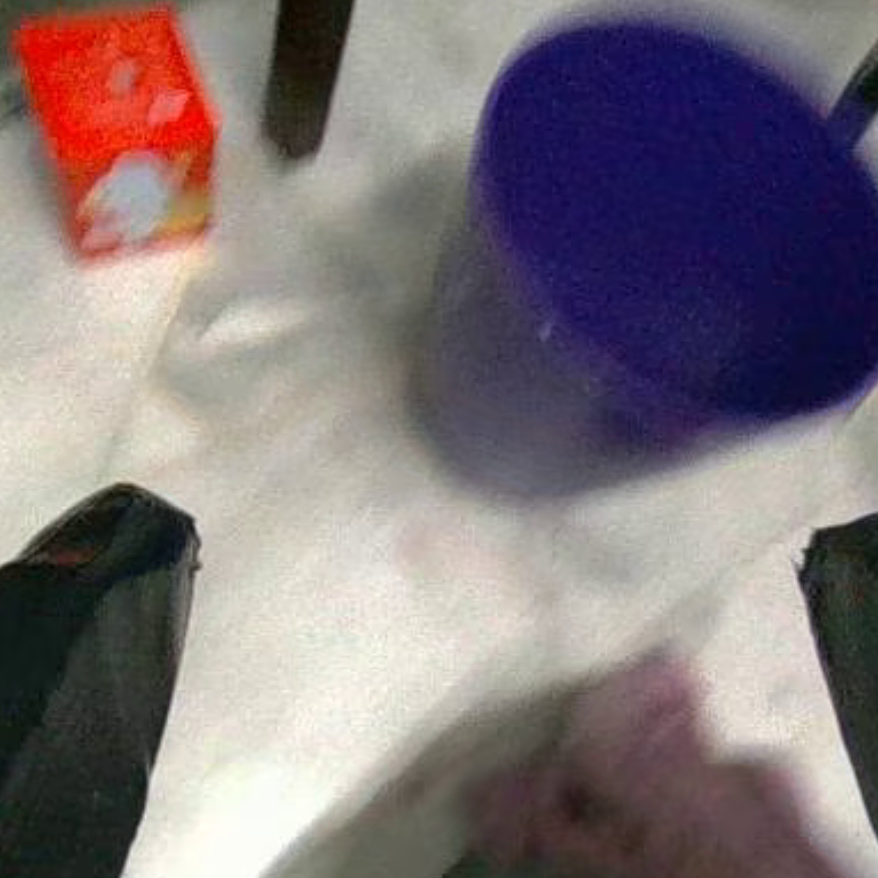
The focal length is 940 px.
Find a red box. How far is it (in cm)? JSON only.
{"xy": [115, 127], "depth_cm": 63.8}
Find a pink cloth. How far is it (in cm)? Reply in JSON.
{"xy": [677, 876], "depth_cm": 38.8}
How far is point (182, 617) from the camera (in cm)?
9.6
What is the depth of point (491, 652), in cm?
72.5
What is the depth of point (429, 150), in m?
0.87
